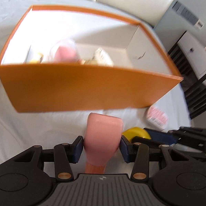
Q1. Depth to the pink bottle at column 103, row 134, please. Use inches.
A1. 5.1 inches

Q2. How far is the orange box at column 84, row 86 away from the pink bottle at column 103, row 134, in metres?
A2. 0.079 metres

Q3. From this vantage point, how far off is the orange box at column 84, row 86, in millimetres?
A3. 179 millimetres

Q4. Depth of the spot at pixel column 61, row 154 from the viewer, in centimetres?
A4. 8.2 centimetres

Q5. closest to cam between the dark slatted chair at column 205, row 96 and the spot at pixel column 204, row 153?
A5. the spot at pixel column 204, row 153

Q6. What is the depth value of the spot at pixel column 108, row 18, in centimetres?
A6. 28.8 centimetres

